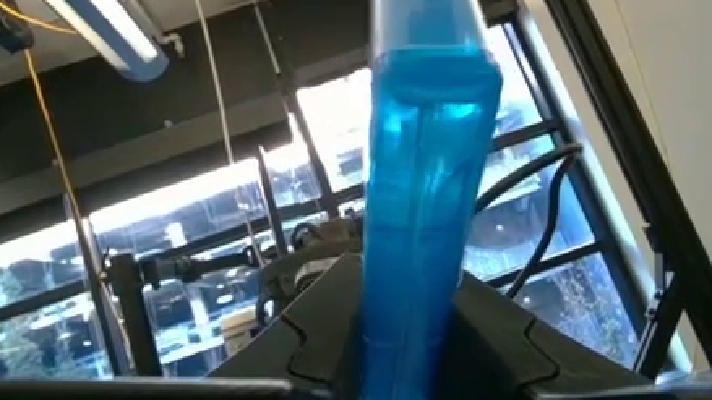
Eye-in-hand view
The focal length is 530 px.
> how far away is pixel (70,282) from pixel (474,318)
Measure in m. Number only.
3.86
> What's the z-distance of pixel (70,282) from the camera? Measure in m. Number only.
3.39
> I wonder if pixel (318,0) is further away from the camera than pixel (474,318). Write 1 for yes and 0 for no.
1
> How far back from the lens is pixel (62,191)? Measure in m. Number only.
3.39
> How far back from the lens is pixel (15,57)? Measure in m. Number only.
3.42
